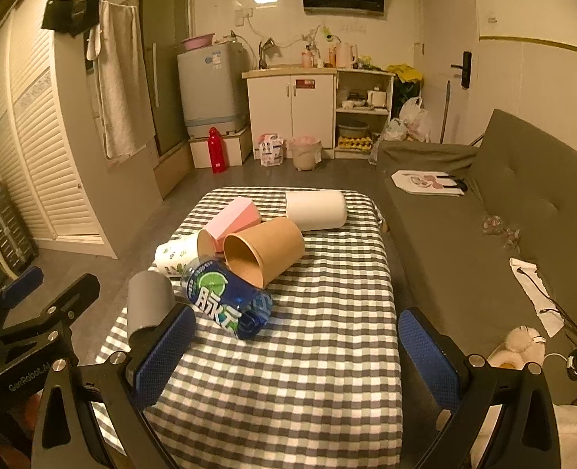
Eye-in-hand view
<question>Which is the more distant of the spot at (458, 250) and the spot at (135, 208)?</question>
<answer>the spot at (135, 208)</answer>
<question>Ranking the spot at (413, 410) and the spot at (219, 129) by distance from the camera, which comes out farther?</question>
<answer>the spot at (219, 129)</answer>
<question>Is the spot at (344, 118) nearer than 10 ft to the camera or not? Answer yes or no.</question>
<answer>yes</answer>
<question>Given the spot at (350, 112) and the spot at (264, 285), return the one closer to the camera.</question>
<answer>the spot at (264, 285)</answer>
<question>I'd like to know the distance between the spot at (264, 285) and the spot at (350, 112).</question>
<answer>about 6.7 ft</answer>
<question>Q: distance between the spot at (413, 410) and the spot at (458, 250)?</question>
<answer>about 1.7 ft</answer>
